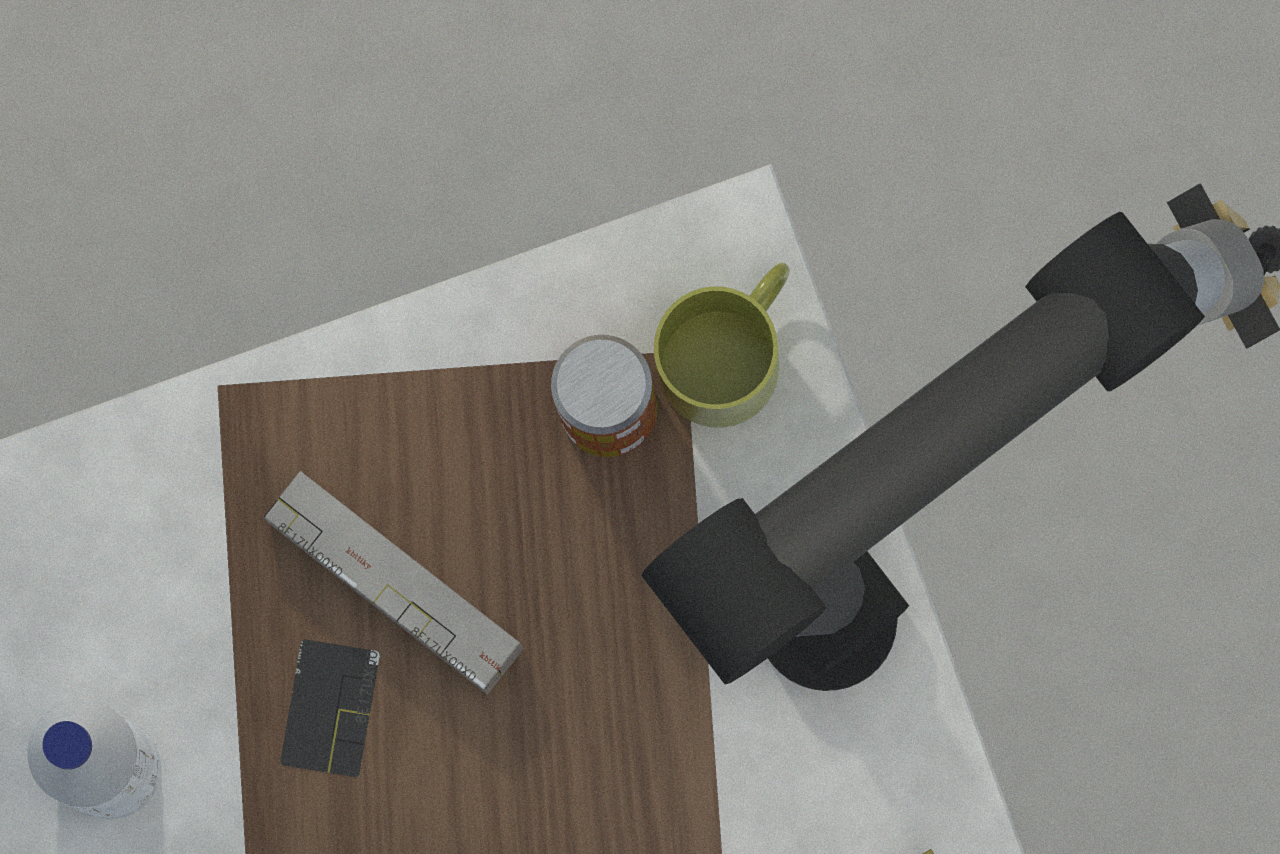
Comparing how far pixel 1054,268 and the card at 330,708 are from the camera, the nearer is pixel 1054,268.
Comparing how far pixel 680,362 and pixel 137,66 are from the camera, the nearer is pixel 680,362.
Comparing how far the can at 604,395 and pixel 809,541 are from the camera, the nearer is pixel 809,541.
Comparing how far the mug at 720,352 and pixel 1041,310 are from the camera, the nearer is pixel 1041,310.
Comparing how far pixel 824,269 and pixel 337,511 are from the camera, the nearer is pixel 337,511.
